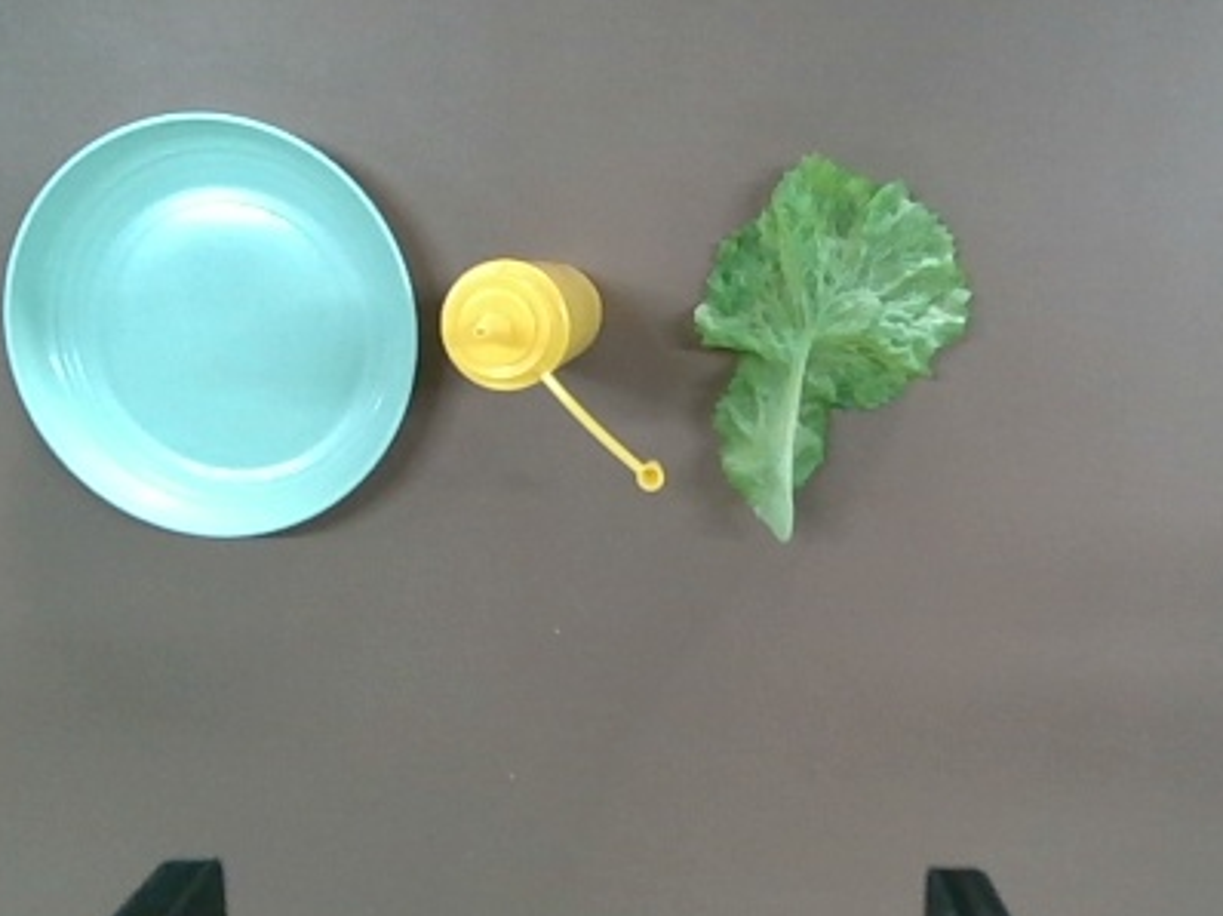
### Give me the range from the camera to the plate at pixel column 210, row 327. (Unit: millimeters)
578 mm

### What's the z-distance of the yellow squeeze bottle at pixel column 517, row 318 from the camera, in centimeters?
42.8 cm

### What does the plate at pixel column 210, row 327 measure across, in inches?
7.7 in

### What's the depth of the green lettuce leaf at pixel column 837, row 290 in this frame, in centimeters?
54.7 cm

